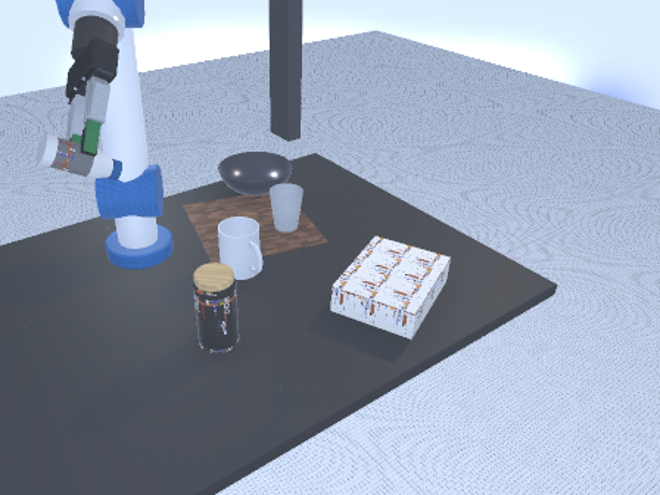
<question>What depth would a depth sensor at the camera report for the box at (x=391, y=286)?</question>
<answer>109.3 cm</answer>
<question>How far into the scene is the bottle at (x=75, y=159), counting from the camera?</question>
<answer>79.6 cm</answer>
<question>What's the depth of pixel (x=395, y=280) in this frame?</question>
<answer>110.9 cm</answer>
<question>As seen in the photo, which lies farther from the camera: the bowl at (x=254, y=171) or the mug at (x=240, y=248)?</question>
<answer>The bowl</answer>
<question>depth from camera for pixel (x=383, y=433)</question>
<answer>205.0 cm</answer>
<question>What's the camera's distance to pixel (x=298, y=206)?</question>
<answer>132.7 cm</answer>
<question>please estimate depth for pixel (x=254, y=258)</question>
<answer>117.8 cm</answer>
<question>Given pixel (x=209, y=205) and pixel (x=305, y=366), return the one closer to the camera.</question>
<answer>Pixel (x=305, y=366)</answer>
